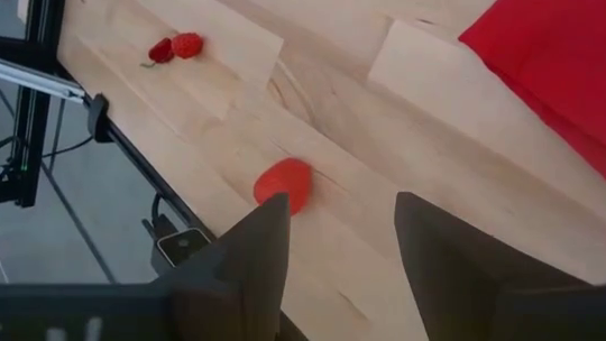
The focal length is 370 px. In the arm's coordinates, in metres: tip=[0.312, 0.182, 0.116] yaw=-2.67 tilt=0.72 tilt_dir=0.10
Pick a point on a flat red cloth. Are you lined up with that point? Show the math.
Flat red cloth: pixel (597, 61)
Where the gripper would land if lowered straight down: (471, 154)
Offset right in the picture ≈ 0.053 m
Offset up in the picture ≈ 0.047 m
Picture right, in the arm's axes = (cos(yaw), sin(yaw)) = (cos(-2.67), sin(-2.67)) = (-0.891, -0.454)
Picture up, in the arm's axes = (-sin(yaw), cos(yaw)) = (0.454, -0.891)
Move = offset right · picture right + offset up · picture up = 0.053 · (-0.891, -0.454) + 0.047 · (0.454, -0.891) = (-0.026, -0.066) m
Goal = tip + move = (0.312, 0.182) + (-0.026, -0.066) = (0.286, 0.116) m
Length of the move = √((-0.026)² + (-0.066)²) = 0.071 m
Lined up (within 0.02 m)? 0.071 ≥ 0.02, so no
